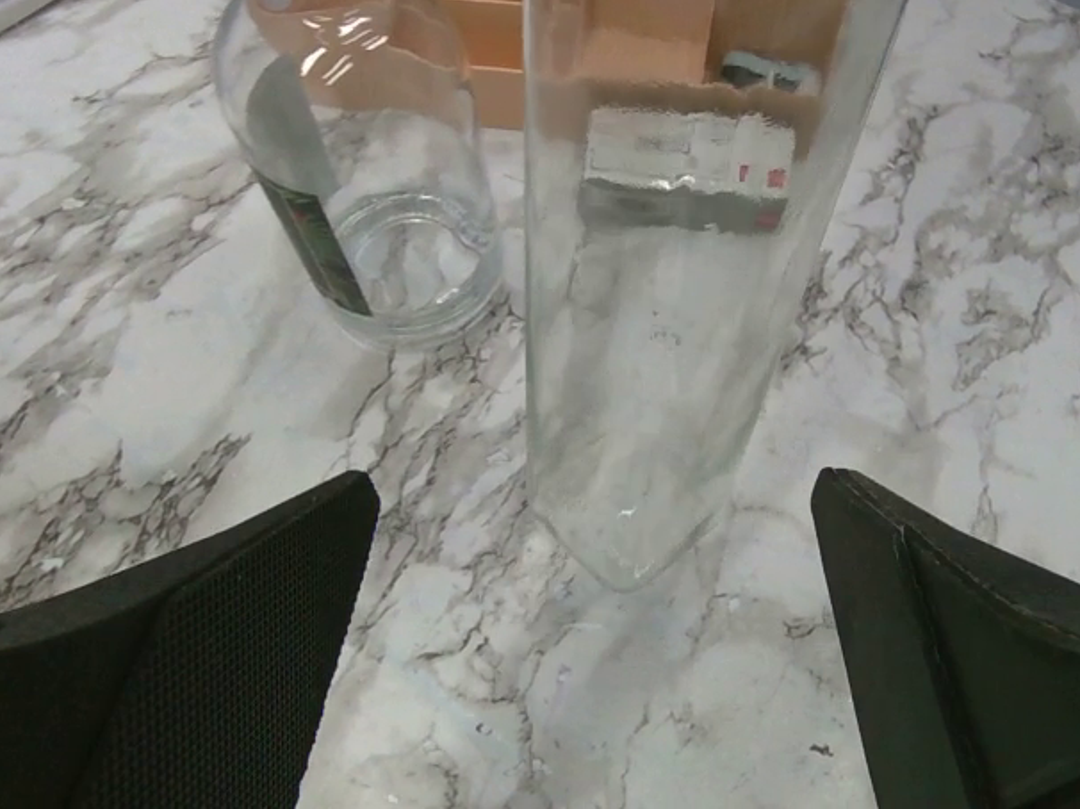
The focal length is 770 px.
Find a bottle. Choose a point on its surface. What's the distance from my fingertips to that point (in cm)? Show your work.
Where the fingertips would meet: at (592, 489), depth ≈ 14.9 cm
Bottle: at (343, 73), depth ≈ 26.3 cm
Ahead = object depth - fingertip depth = 26.3 - 14.9 = 11.4 cm
Right of the fingertips ≈ -9.1 cm
Down from the fingertips ≈ -12.8 cm
Distance = sqrt(ahead^2 + right^2 + down^2) = sqrt(11.4^2 + (-9.1)^2 + (-12.8)^2) = 19.4 cm
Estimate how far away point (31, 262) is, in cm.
39.7
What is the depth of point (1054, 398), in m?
0.384
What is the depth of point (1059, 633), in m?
0.073
